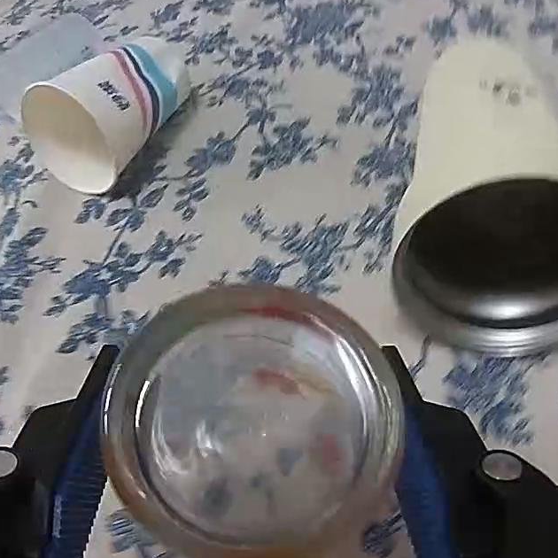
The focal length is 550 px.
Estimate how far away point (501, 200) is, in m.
0.200
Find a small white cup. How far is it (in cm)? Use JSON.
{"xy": [86, 120], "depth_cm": 26.7}
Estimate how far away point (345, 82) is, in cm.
34.6
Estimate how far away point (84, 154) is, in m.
0.289
